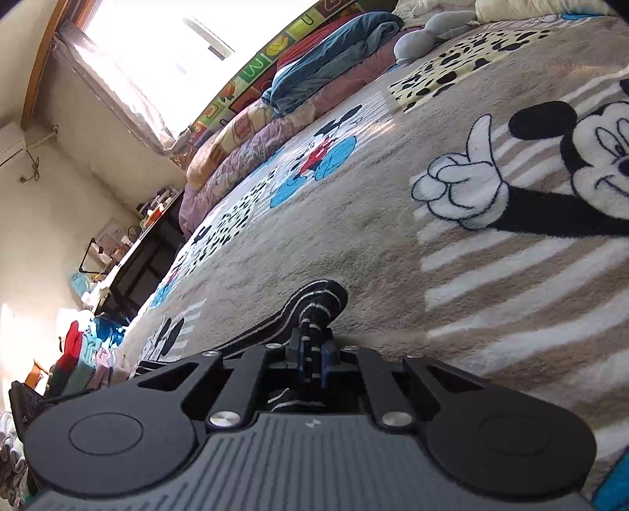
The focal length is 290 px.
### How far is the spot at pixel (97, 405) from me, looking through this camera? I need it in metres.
~0.050m

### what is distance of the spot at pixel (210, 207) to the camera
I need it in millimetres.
~1235mm

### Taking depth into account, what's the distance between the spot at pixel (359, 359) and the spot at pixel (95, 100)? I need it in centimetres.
~232.2cm

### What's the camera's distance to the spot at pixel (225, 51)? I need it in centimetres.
~124.5cm

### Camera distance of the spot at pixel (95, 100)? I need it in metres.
~1.386m

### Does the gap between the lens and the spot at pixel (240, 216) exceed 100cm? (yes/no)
no

